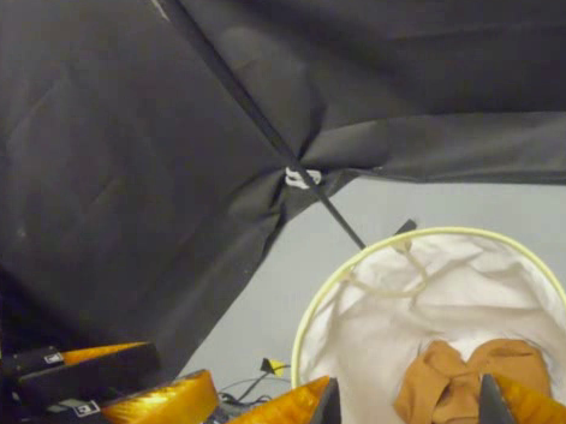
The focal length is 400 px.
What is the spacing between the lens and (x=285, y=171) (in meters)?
1.216

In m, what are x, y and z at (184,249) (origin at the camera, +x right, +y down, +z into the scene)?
(-0.340, 0.135, 1.284)

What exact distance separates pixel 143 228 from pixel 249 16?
0.755 m

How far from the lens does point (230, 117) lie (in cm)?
103.8

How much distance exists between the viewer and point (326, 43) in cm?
83.9

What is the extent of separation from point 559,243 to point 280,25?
881mm

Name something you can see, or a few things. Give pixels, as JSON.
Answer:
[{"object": "hamper", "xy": [370, 294]}]

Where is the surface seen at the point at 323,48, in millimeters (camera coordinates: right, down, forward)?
(71, -443, 856)

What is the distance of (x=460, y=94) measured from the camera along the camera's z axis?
0.819 m

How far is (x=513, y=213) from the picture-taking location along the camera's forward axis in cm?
83.0

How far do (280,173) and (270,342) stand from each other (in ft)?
1.905

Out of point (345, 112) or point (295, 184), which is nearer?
point (345, 112)

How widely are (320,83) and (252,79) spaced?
0.176 meters

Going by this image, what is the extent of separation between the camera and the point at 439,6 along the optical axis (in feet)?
2.081

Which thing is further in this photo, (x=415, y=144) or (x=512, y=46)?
(x=415, y=144)

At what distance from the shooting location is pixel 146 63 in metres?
0.852

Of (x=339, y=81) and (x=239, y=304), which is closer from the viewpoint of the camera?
(x=339, y=81)

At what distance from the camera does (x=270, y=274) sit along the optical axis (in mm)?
1237
